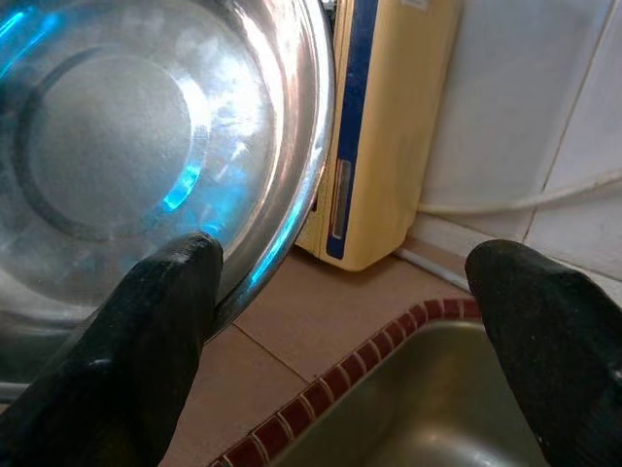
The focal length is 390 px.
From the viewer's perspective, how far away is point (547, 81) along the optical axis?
1.141 ft

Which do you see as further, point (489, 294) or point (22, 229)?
point (22, 229)

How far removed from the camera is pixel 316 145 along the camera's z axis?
4.18 inches

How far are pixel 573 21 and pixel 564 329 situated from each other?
0.376 m

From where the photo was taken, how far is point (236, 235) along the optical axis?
4.69 inches

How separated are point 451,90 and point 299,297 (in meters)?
0.267

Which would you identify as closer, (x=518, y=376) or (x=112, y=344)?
(x=112, y=344)

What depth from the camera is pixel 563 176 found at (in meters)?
0.355

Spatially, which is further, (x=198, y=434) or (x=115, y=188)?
(x=198, y=434)

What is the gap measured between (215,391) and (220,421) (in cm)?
2.2

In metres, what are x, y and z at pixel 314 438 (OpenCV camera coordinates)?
(0.002, 0.129, 0.237)

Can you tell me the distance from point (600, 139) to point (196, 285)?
0.385 meters

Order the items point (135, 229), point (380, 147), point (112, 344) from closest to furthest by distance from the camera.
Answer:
point (112, 344) → point (135, 229) → point (380, 147)

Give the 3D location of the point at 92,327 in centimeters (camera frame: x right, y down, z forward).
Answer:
(-3.5, 1.5, 6.1)

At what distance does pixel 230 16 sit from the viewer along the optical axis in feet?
0.423

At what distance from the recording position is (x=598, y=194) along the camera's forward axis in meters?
0.340

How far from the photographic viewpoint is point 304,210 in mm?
104

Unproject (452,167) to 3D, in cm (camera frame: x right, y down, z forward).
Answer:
(15.4, -6.7, 41.8)

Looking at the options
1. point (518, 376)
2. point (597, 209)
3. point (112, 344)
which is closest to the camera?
point (112, 344)

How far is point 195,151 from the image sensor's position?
0.130m

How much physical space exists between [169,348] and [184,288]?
0.011 metres

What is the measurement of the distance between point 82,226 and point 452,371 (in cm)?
31.7

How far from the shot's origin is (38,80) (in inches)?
5.21
